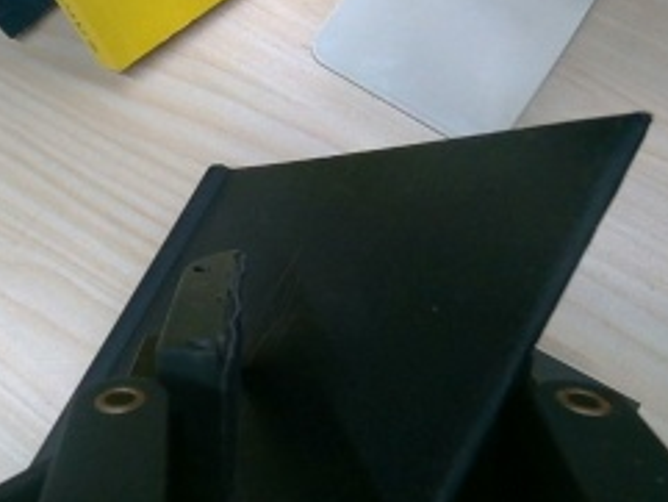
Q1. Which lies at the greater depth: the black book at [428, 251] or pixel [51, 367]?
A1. pixel [51, 367]

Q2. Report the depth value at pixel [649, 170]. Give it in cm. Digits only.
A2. 22.7

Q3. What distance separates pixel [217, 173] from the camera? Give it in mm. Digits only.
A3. 227

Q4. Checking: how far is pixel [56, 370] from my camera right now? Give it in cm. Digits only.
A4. 21.4

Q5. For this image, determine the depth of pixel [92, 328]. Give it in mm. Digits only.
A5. 217

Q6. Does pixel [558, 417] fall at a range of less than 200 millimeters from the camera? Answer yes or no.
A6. Yes

